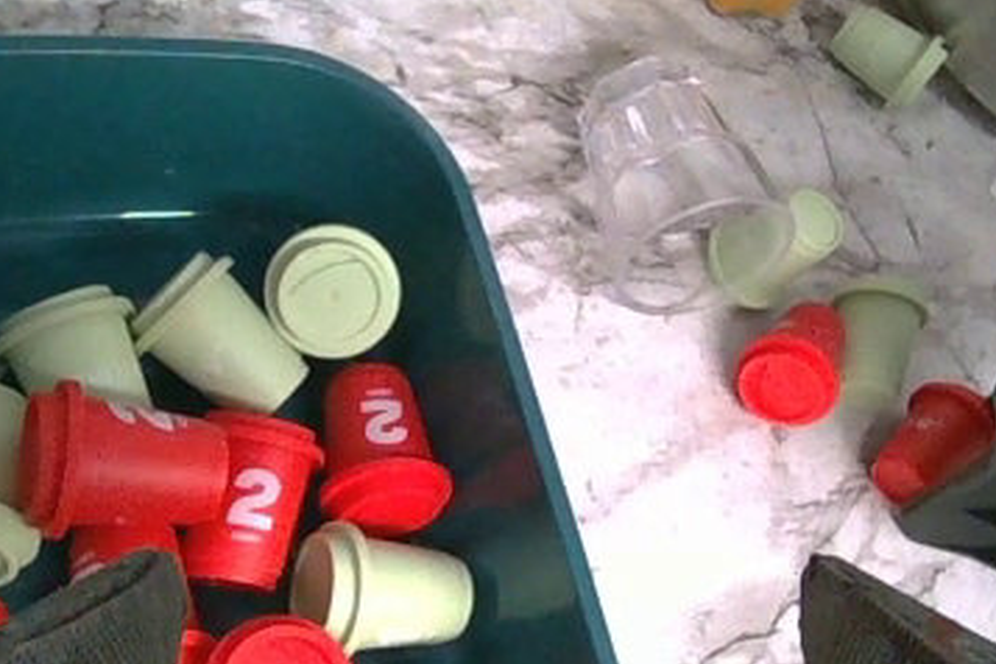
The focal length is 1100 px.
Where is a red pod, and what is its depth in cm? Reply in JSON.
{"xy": [104, 461], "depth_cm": 24.3}
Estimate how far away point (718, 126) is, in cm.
36.3
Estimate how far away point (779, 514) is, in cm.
38.7
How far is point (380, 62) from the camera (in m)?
0.383
